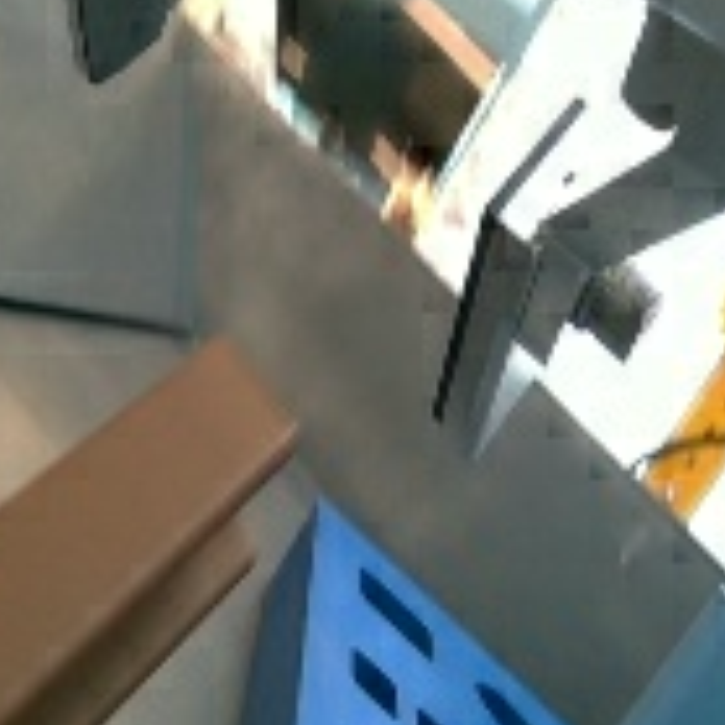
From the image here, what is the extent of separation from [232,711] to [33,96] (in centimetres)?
30.8

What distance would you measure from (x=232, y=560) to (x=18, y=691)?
0.077 metres

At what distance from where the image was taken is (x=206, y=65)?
67.1cm

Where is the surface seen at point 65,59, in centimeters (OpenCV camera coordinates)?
(-19.5, -15.0, 51.2)

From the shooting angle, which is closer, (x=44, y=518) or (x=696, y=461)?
(x=44, y=518)

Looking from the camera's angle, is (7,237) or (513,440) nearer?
(7,237)

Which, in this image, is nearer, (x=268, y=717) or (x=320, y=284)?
(x=268, y=717)

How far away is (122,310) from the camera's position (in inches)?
21.65

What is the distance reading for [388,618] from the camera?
420mm

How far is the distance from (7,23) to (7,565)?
1.292 feet

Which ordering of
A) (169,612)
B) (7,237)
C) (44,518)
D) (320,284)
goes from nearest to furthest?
(44,518) → (169,612) → (7,237) → (320,284)

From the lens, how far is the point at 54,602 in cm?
14.4

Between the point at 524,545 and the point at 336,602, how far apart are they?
244 millimetres

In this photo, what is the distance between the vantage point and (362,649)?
349 millimetres

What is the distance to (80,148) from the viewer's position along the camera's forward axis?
0.518m

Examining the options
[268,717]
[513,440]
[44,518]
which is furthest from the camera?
[513,440]

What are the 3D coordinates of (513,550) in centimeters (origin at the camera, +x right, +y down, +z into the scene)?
(10.1, 9.6, 57.6)

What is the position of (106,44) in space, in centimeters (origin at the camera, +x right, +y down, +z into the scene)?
(-5.1, -4.7, 15.6)

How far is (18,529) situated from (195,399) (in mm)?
45

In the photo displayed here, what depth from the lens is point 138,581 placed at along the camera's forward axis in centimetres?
15.2

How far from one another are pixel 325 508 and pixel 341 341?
0.658 feet

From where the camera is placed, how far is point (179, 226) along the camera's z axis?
0.632 m

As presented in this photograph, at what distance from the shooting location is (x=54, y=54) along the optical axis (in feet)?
1.648
